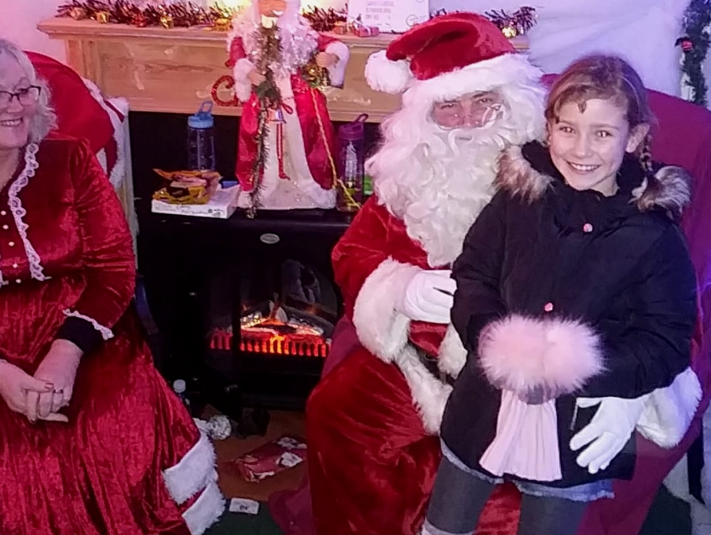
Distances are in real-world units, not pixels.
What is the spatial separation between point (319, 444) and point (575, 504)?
612 mm

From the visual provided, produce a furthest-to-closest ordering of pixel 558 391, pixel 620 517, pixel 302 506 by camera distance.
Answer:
pixel 302 506
pixel 620 517
pixel 558 391

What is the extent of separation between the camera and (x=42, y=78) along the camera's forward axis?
215 cm

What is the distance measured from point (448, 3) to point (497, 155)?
1.12 metres

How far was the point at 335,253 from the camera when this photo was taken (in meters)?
2.15

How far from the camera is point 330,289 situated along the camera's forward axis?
2.86 m

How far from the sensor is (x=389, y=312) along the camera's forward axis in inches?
76.5

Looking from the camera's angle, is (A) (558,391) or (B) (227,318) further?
(B) (227,318)

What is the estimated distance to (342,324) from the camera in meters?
2.32

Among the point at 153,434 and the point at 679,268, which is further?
the point at 153,434

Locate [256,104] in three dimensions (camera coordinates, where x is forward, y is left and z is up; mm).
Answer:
(2584, 283, 465)

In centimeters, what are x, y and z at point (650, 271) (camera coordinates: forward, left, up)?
(148, -48, -1)

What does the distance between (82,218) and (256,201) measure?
2.00ft

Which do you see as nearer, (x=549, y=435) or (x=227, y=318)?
(x=549, y=435)

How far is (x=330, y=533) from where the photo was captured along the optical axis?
1.98m

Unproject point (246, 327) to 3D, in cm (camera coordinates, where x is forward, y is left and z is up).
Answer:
(295, 36, -20)

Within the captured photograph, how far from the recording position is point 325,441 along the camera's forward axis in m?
2.00

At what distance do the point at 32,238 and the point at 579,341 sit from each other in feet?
4.18

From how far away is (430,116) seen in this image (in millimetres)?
1955

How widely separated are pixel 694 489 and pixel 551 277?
1.34 meters

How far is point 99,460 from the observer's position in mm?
1935

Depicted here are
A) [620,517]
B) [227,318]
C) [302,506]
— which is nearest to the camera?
[620,517]

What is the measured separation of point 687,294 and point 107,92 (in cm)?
200
